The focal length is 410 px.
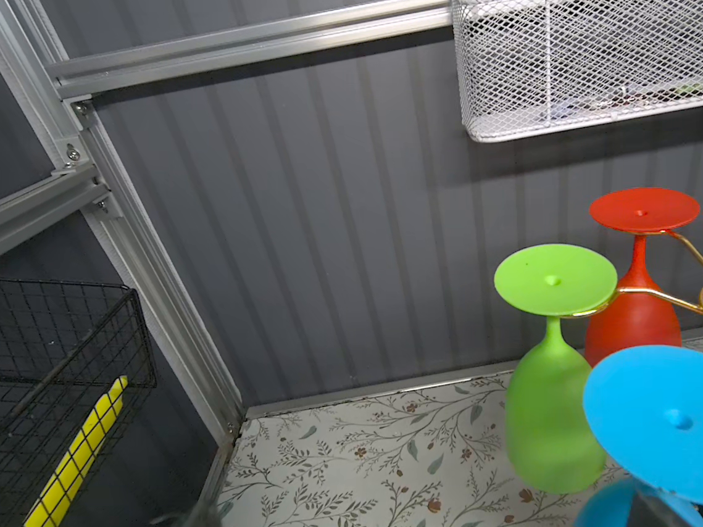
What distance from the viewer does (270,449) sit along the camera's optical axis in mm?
608

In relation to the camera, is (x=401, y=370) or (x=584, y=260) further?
(x=401, y=370)

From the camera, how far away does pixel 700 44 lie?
342mm

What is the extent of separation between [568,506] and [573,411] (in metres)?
0.226

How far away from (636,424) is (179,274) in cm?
58.6

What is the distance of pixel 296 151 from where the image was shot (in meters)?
0.526

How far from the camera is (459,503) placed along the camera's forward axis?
0.452 m

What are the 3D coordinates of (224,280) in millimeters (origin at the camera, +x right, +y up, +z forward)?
(-169, -24, 619)

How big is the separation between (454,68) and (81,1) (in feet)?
1.257

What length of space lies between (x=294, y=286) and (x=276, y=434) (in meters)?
0.208

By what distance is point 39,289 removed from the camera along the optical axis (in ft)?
1.533

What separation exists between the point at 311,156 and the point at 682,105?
15.44 inches

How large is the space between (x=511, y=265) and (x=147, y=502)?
1.705 ft

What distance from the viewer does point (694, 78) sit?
345 millimetres

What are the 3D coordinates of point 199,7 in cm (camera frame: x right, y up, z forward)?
(-14.9, 24.4, 47.1)

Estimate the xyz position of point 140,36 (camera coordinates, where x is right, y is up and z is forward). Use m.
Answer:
(-0.213, 0.220, 0.492)

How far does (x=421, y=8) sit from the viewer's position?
428 millimetres

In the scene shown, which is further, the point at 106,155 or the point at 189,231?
the point at 189,231

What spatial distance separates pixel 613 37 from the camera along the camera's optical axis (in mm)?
329

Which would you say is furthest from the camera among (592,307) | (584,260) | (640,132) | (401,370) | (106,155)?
(401,370)

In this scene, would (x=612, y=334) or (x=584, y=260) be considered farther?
(x=612, y=334)

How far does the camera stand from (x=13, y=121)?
0.481 metres

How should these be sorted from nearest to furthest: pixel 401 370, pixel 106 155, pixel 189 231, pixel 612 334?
pixel 612 334 < pixel 106 155 < pixel 189 231 < pixel 401 370
